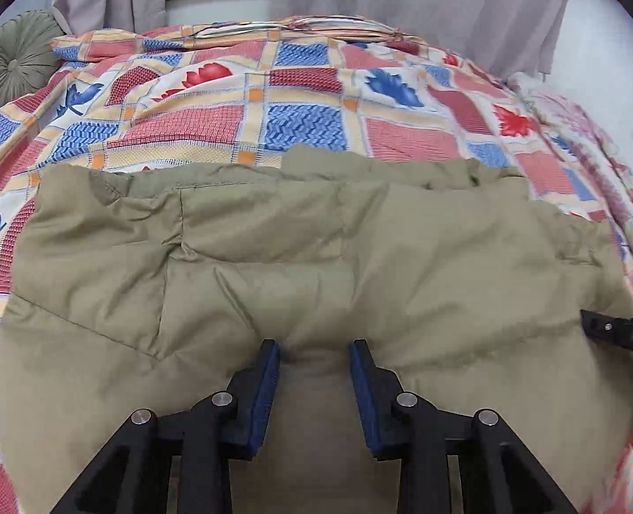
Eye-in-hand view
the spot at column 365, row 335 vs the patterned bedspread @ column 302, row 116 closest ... spot at column 365, row 335
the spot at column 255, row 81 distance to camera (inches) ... 11.4
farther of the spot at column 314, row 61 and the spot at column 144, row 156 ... spot at column 314, row 61
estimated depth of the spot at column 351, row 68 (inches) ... 15.1
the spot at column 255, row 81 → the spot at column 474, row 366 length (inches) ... 14.5
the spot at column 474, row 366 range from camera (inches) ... 5.1
